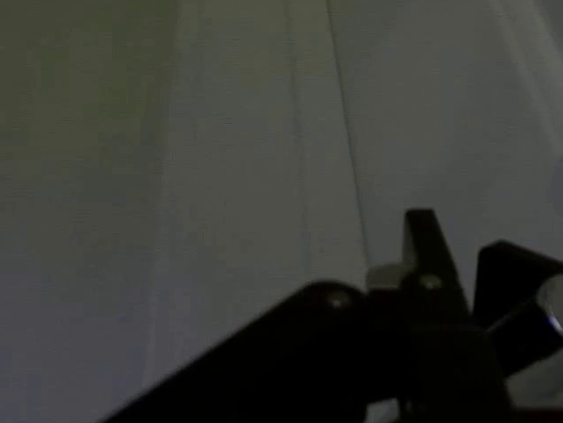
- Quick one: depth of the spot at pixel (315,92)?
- 0.398 meters
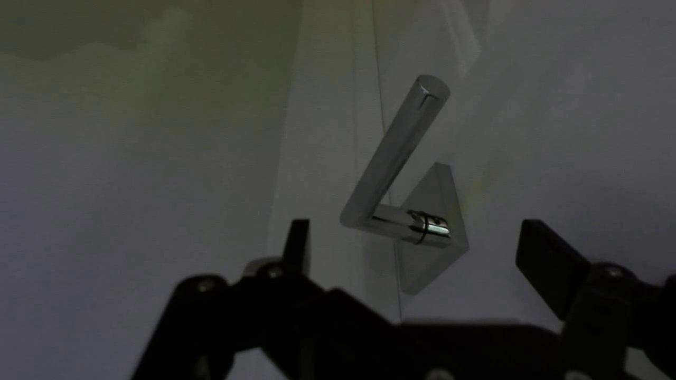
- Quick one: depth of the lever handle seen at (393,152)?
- 0.206 meters
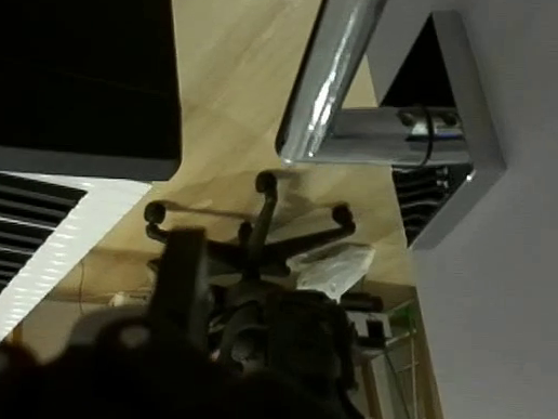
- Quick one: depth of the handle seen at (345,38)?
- 0.239 meters
